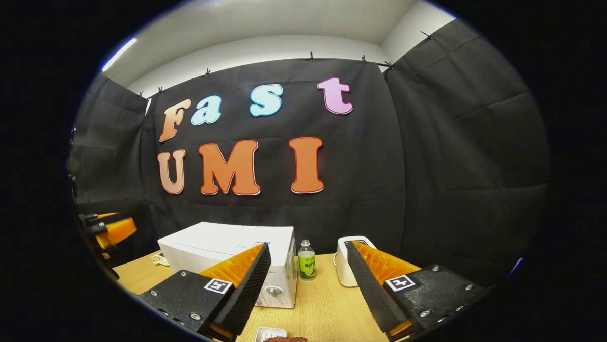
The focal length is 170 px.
depth from camera for pixel <353, 134>
(Unit: cm) Return JSON. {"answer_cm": 82.4}
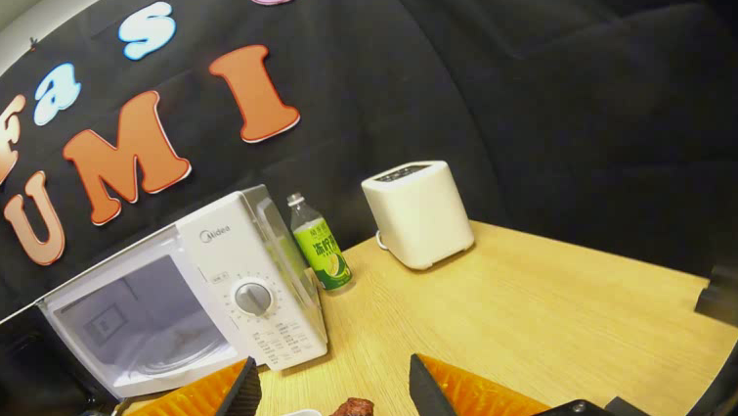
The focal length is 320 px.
depth from camera for the green-labelled bottle at <319, 244>
(Unit: cm) Return JSON. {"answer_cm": 52.6}
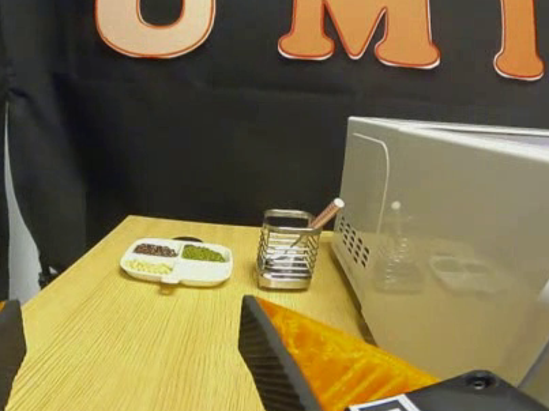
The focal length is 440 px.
depth from camera for pixel <18, 117>
(Unit: cm) Return JSON. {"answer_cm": 87.7}
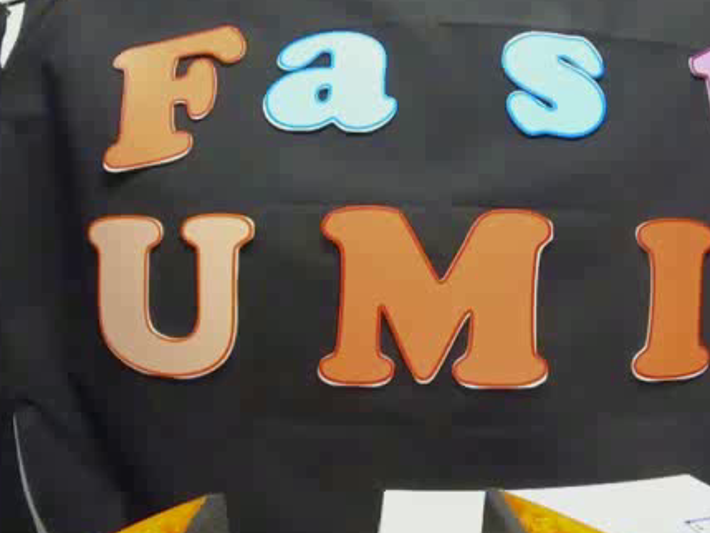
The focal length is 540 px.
depth from camera for pixel <500, 80>
(Unit: cm) Return JSON. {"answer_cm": 87.7}
